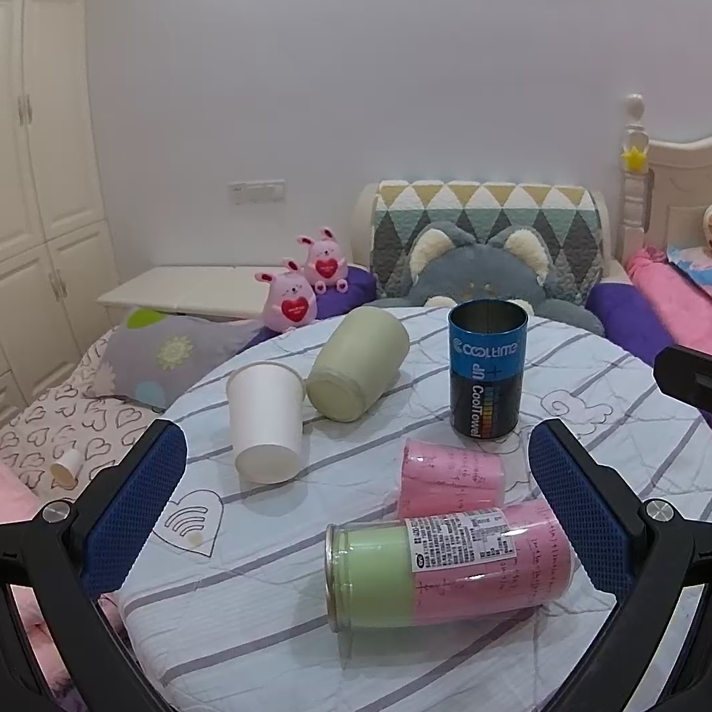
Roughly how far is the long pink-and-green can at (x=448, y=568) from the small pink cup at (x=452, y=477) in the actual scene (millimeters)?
70 mm
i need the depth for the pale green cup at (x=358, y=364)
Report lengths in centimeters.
37.3 cm
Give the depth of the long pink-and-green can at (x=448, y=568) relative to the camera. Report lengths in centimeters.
17.2 cm
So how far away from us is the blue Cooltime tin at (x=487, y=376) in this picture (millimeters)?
309 mm
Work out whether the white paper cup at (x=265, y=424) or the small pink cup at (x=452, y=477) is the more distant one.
the white paper cup
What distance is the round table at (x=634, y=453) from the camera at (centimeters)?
28.2 cm
